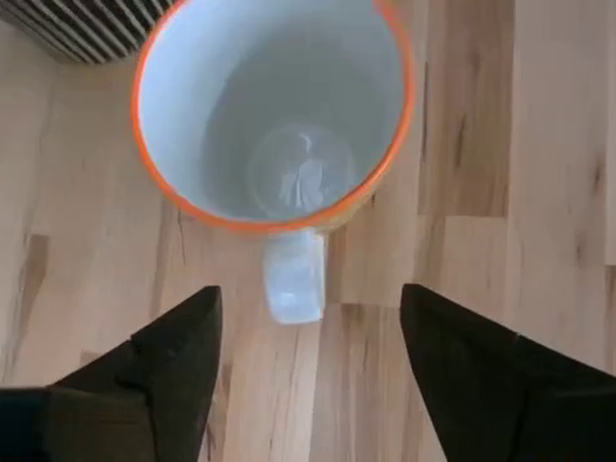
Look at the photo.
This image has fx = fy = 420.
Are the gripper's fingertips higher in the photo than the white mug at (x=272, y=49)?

No.

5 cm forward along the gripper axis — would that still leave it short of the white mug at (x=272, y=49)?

Yes

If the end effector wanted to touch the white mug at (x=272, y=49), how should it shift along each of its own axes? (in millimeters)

Move 12 mm to the left, 65 mm up and 78 mm forward.

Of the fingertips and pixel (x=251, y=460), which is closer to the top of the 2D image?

The fingertips are closer to the top edge than pixel (x=251, y=460).

